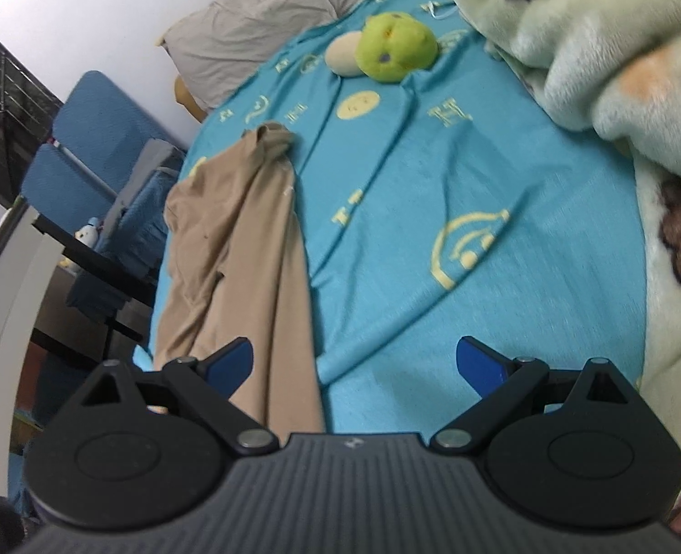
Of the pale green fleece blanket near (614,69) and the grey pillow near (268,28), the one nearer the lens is the pale green fleece blanket.
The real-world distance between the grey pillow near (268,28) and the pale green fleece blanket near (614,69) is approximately 39.1in.
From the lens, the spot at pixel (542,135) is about 10.1in away.
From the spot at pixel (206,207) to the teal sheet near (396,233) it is 11.8in.
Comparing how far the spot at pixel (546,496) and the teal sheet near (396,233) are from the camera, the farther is the teal sheet near (396,233).
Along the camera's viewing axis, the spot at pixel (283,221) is 13.5in out.
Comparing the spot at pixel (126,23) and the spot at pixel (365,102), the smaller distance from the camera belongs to the spot at pixel (365,102).
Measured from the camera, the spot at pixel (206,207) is 17.8in away.
